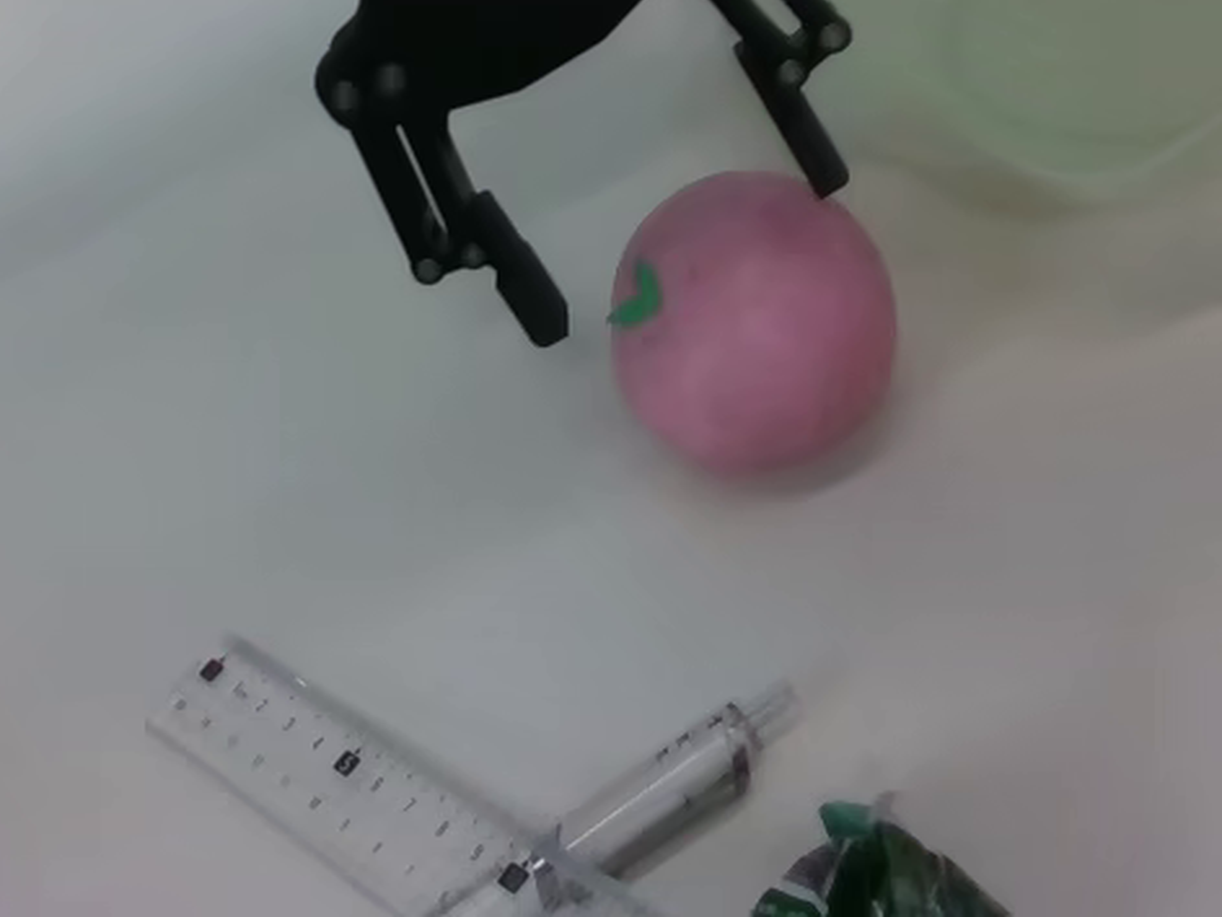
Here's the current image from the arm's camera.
Test: the peach width greater than 10 cm? Reply YES or NO.
NO.
Tell me how far into the scene the peach sits, measured from the camera. In centimeters, please.
32.9
